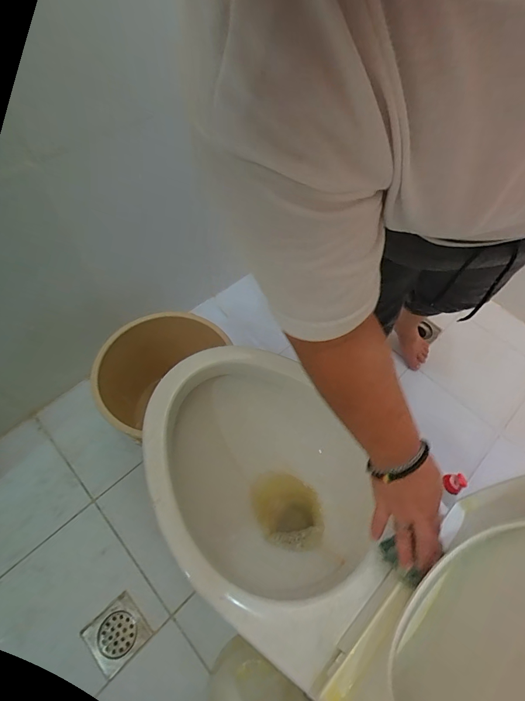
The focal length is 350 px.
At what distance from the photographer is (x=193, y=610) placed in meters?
0.712

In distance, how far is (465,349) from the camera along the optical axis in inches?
43.38

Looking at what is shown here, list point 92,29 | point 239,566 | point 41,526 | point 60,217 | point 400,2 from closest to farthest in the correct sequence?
point 400,2 < point 60,217 < point 92,29 < point 239,566 < point 41,526

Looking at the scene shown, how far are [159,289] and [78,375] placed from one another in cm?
39.0

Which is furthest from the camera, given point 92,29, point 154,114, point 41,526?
point 41,526

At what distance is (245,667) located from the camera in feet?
1.746

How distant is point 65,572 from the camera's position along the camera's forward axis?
719mm

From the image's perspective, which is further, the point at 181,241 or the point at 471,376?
the point at 471,376

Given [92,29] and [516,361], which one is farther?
[516,361]

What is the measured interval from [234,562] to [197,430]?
0.221 metres

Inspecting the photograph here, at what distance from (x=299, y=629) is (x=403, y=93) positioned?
0.507 m

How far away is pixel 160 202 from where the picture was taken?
2.252ft

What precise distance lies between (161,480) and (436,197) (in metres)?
0.456

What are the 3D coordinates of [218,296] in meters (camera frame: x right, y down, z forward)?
(-0.133, -0.162, 1.057)

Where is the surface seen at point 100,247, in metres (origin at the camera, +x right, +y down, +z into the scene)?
(-0.218, -0.138, 0.472)

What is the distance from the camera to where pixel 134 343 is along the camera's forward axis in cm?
76.7

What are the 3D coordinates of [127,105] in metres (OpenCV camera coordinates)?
(-0.211, -0.384, 0.552)

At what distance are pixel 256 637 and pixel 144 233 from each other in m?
0.615

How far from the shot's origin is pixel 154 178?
647mm

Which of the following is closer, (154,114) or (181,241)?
(154,114)

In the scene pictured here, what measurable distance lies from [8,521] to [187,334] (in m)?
0.568

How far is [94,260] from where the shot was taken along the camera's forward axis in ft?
1.534

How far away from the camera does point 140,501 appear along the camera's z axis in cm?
81.7
